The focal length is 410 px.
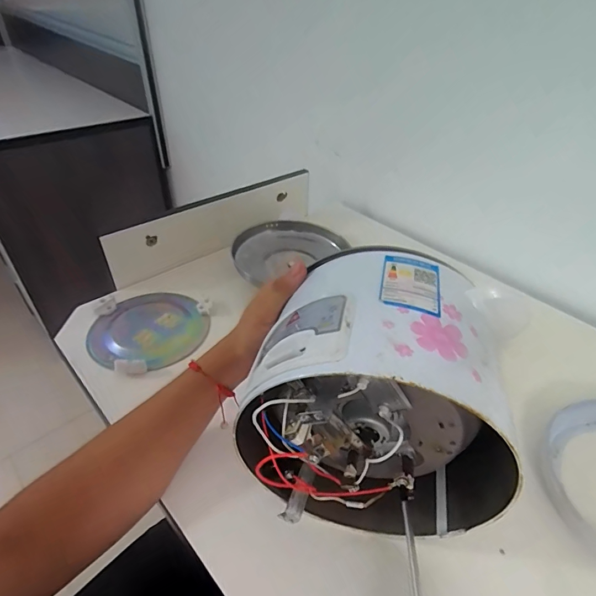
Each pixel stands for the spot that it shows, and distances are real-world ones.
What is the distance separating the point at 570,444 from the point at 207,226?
58.4cm

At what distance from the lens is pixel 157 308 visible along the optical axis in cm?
59.1

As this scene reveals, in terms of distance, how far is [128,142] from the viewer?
1.254 metres

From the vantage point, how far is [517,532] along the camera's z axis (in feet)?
1.163

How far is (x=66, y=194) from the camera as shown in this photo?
3.990 ft

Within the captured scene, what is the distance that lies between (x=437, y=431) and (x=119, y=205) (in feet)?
4.163

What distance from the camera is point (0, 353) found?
5.590 ft

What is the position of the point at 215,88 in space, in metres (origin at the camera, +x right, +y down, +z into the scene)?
(-0.236, -0.607, 1.237)

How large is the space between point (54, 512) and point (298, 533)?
8.02 inches

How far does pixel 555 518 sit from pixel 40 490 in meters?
0.456

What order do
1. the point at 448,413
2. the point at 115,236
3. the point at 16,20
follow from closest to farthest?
1. the point at 448,413
2. the point at 115,236
3. the point at 16,20

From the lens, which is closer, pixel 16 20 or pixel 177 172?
pixel 177 172

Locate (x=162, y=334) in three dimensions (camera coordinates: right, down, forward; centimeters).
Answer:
(-17.7, 4.9, 54.3)

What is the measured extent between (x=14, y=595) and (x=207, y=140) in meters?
1.281

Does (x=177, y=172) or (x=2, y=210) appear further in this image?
(x=177, y=172)

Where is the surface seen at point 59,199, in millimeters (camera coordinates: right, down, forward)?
(-671, -275, 1202)

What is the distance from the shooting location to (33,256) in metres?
1.268

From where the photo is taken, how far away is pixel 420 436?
0.315 metres

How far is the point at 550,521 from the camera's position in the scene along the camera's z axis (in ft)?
1.171

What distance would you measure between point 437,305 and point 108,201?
1249 mm

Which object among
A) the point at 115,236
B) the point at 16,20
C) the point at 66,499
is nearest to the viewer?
the point at 66,499

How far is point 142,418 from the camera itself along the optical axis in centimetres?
37.8

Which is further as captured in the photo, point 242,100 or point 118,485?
point 242,100
